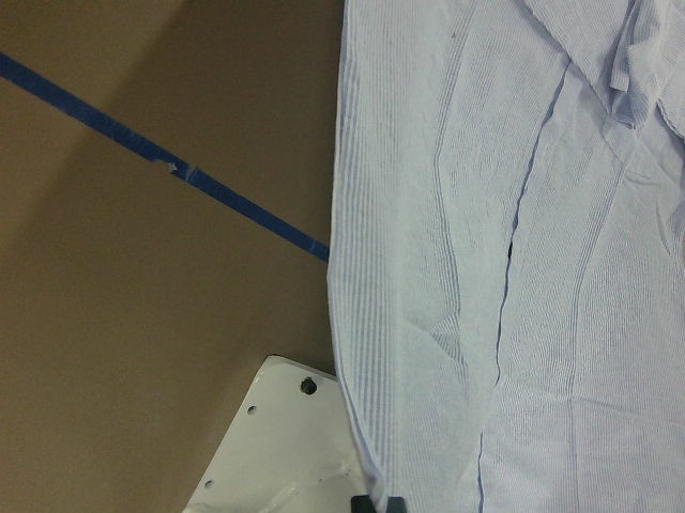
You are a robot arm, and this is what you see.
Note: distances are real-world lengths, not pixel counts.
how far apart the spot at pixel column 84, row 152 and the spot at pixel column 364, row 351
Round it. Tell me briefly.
Roughly 0.18 m in a straight line.
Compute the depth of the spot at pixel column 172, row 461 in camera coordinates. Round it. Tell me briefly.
Somewhere near 0.33 m.
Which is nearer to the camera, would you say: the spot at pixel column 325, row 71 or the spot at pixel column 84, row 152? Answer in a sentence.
It looks like the spot at pixel column 84, row 152 is nearer.
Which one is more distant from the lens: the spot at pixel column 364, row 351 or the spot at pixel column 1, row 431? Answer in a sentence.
The spot at pixel column 1, row 431 is the farther one.
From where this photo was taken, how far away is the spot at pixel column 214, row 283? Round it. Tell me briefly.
0.31 m or so.
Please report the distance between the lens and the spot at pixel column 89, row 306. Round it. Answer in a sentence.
I'd say 0.28 m.
